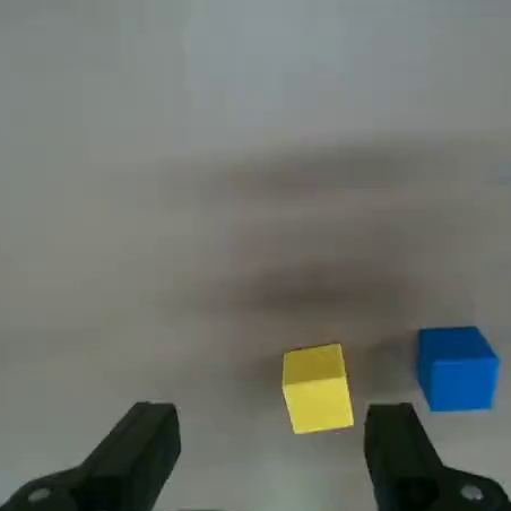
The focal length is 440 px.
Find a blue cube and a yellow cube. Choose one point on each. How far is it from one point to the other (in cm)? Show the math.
Blue cube: pixel (458, 366), depth ≈ 32.4 cm
Yellow cube: pixel (318, 387), depth ≈ 33.0 cm
Difference in the image plane ≈ 10.5 cm
Depth difference = 33.0 − 32.4 = 0.6 cm
Total distance = √(difference in the image plane² + depth difference²) = √(10.5² + 0.6²) = 10.5 cm
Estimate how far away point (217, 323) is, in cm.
36.7
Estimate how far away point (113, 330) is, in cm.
36.9
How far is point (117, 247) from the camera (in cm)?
33.9
